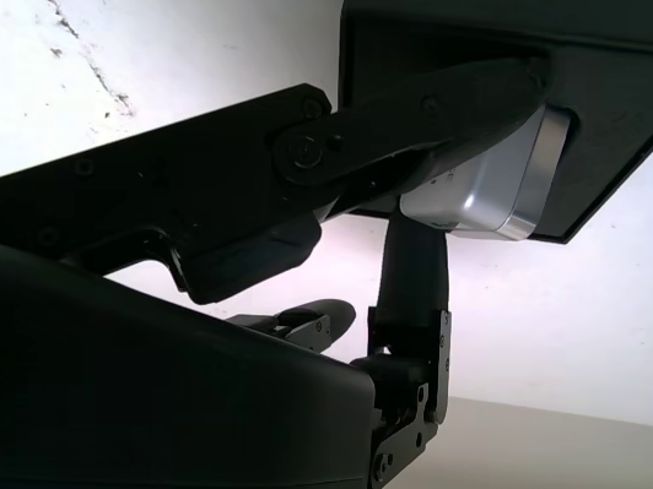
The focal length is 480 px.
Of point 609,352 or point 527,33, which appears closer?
point 527,33

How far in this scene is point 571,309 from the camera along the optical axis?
1.100 feet

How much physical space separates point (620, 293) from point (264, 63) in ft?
0.857

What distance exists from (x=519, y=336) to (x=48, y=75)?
0.379 m

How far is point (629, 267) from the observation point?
0.268 metres

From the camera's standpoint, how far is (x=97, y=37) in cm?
18.2

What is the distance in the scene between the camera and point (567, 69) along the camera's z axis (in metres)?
0.110

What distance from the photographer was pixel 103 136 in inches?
9.48

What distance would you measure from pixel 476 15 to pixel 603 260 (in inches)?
8.21

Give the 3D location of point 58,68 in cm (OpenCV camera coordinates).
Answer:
(-11.1, -7.3, 20.2)

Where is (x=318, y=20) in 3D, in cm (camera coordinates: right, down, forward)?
(-0.3, -7.3, 15.8)

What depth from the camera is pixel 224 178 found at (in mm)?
81

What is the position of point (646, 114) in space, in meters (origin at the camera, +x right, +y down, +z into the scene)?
(0.080, -0.033, 0.118)

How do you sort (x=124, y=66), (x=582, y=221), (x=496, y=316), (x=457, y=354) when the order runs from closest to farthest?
(x=582, y=221) → (x=124, y=66) → (x=496, y=316) → (x=457, y=354)

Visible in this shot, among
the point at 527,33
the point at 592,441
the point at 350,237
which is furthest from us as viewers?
the point at 592,441

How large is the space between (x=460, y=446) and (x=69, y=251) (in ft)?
2.841

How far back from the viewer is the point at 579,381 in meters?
0.511

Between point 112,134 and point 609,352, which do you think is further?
point 609,352

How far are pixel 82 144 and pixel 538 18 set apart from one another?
224 mm

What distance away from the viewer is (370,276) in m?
0.343

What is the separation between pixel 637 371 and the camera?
0.444 metres

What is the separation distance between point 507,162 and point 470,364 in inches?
17.29
